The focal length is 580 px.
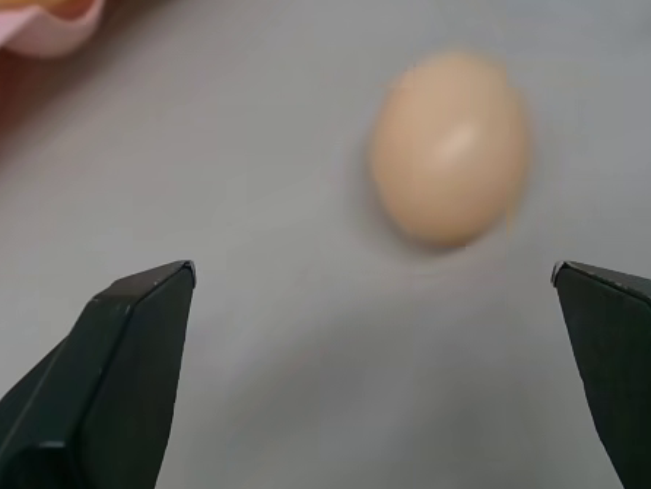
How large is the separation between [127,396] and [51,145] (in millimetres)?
128

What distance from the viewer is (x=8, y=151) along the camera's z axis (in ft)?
0.563

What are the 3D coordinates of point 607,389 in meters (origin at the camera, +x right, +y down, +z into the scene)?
(0.043, 0.022, 0.086)

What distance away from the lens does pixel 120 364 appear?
0.224ft

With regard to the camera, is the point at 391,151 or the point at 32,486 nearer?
the point at 32,486

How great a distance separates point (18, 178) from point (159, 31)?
0.069 m

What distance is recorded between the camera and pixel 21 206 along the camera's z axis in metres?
0.162

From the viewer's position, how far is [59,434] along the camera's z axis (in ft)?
0.192

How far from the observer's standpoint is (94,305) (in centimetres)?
7.5

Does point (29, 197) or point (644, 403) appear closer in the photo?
point (644, 403)

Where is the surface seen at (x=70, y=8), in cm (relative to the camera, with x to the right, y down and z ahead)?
(-7.3, -6.8, 16.2)

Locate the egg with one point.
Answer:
(448,148)

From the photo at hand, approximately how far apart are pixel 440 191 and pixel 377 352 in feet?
0.135

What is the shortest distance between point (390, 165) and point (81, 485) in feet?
0.341

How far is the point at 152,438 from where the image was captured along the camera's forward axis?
7.8cm

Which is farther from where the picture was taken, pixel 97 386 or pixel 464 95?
pixel 464 95

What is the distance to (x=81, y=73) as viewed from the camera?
186 mm

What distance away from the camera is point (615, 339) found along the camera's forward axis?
8.4 centimetres
